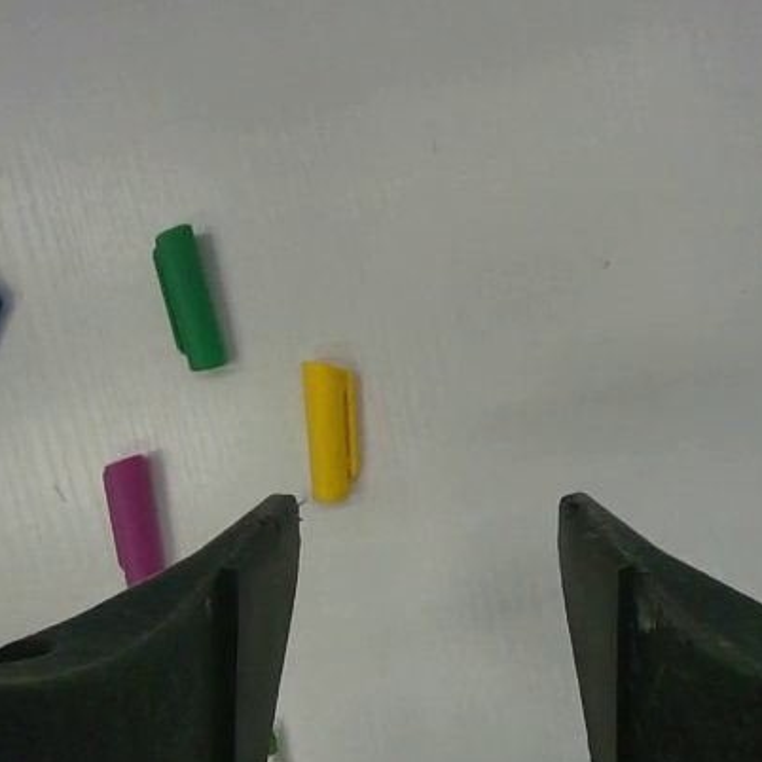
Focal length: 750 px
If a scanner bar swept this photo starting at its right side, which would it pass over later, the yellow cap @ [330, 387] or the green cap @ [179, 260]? The green cap.
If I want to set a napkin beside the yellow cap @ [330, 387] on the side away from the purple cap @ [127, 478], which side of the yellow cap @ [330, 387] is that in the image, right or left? Right.
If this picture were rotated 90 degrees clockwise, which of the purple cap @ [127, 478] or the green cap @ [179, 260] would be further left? The purple cap.
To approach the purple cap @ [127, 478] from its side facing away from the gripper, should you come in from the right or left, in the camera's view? Left.
